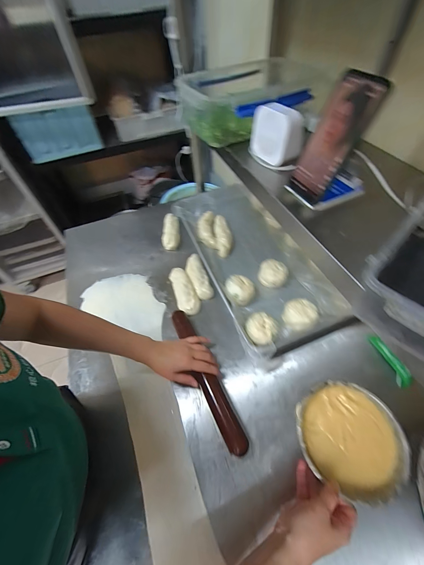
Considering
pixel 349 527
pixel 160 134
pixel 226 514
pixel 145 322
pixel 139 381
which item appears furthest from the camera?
pixel 160 134

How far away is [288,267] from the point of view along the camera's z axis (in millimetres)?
680

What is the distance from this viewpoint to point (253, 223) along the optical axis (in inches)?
32.28

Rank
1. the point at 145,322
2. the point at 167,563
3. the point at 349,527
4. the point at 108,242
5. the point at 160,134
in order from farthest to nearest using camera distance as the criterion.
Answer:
the point at 160,134
the point at 108,242
the point at 145,322
the point at 167,563
the point at 349,527

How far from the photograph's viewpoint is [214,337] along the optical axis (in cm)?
59.0

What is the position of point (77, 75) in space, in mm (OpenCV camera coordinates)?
(-601, -929, 1083)

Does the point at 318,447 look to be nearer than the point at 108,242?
Yes

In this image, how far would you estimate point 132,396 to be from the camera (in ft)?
1.700

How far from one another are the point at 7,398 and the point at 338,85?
1.763ft

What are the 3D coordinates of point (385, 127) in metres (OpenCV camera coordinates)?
(0.332, -0.297, 0.463)

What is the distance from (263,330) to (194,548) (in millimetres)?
376

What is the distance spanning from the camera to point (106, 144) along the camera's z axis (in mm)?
1472

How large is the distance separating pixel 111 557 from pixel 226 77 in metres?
1.017

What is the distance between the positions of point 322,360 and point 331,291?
0.732 feet

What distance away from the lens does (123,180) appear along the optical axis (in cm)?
206.7

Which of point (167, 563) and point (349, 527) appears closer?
point (349, 527)

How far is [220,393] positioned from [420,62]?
2.214 ft

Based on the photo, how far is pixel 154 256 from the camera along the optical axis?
79.6 cm

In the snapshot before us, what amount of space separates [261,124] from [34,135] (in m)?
1.393

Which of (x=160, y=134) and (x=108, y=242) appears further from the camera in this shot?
(x=160, y=134)

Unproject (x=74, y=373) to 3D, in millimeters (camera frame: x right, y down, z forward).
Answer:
(-317, 210, 556)

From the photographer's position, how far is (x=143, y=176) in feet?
6.755

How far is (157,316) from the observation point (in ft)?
2.106
